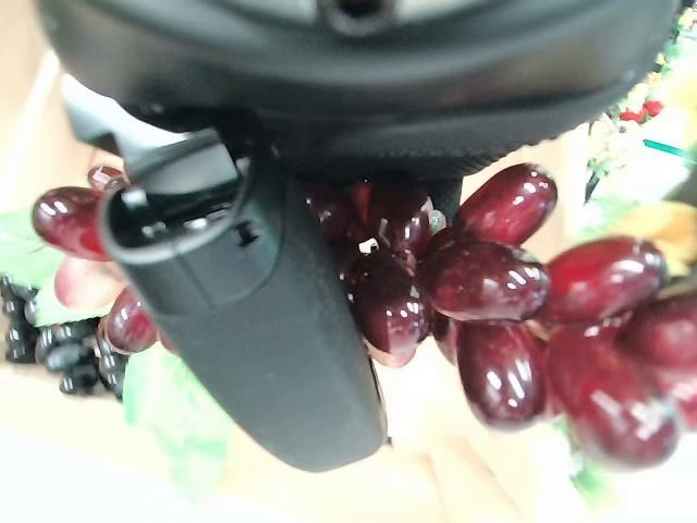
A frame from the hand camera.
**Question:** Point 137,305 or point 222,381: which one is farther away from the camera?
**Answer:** point 137,305

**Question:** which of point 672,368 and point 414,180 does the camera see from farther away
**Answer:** point 414,180

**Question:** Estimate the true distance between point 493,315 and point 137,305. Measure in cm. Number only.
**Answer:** 11.4

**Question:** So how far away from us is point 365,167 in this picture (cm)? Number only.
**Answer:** 8.7

